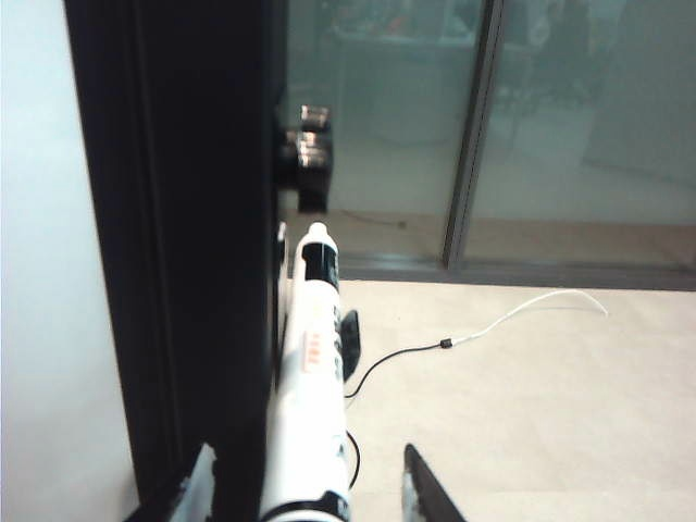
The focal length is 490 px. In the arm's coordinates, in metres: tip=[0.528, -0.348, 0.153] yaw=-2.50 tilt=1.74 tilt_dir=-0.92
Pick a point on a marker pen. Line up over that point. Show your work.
Marker pen: at (308, 370)
Where the gripper would land: (308, 451)
Error right in the image ≈ -0.002 m
Error up in the image ≈ 0.016 m
Image right, in the arm's axes = (cos(yaw), sin(yaw)) = (cos(-2.50), sin(-2.50)) = (-0.801, -0.598)
Image up, in the arm's axes = (-sin(yaw), cos(yaw)) = (0.598, -0.801)
Move = error right × image right + error up × image up = -0.002 × (-0.801, -0.598) + 0.016 × (0.598, -0.801) = (0.011, -0.012) m
New position = tip + move = (0.528, -0.348) + (0.011, -0.012) = (0.539, -0.360) m
Length of the move = √(0.011² + (-0.012)²) = 0.016 m
Lined up before moving (within 0.02 m)? 0.016 < 0.02, so yes
